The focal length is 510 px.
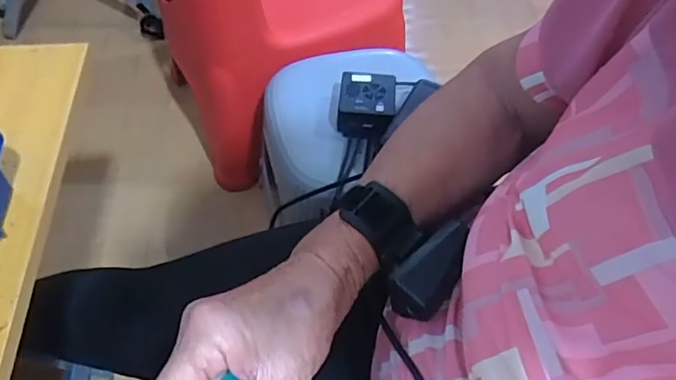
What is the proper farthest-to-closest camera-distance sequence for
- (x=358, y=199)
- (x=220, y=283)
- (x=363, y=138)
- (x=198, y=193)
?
(x=198, y=193)
(x=363, y=138)
(x=220, y=283)
(x=358, y=199)

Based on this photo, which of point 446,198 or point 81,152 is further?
point 81,152

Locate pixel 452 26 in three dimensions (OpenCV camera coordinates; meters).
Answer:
(0.297, -0.425, 1.320)

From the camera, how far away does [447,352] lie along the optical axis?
0.312 meters

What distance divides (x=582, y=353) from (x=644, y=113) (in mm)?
113

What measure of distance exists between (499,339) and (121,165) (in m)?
0.964

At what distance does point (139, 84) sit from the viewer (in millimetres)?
1146

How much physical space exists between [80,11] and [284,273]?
1306 mm

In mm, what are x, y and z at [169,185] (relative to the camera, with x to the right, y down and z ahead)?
(-339, -8, 1024)

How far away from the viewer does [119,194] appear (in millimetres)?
1010

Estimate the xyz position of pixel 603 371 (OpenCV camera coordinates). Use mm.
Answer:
(113, 77, 217)

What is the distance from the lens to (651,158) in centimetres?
21.6

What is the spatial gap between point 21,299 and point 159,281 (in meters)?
0.215

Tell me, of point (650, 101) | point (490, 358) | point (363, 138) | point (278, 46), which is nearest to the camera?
point (650, 101)

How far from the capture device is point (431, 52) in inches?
49.42

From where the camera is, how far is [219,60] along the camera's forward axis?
0.772 m

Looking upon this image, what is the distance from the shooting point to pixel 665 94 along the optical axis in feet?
0.744

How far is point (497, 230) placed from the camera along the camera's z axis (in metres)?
0.294

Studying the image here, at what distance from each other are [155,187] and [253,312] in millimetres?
811

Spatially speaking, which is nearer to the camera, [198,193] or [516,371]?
[516,371]

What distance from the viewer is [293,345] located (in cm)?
28.4

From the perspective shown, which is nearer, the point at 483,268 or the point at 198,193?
the point at 483,268

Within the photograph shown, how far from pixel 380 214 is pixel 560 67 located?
0.462 ft
